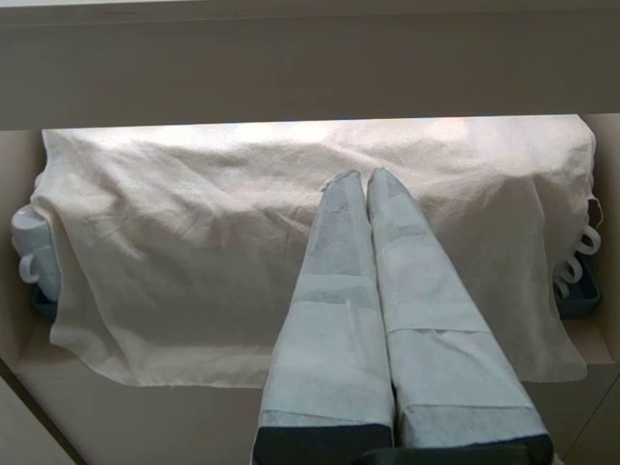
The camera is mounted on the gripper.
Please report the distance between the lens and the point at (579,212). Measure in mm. approximately 669 mm
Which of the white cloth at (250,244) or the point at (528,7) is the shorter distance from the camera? the point at (528,7)
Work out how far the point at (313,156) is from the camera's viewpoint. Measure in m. approximately 0.711 m
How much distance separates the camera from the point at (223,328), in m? approximately 0.746 m
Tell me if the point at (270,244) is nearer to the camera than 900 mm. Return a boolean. true
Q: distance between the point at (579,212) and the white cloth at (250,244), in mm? approximately 417 mm
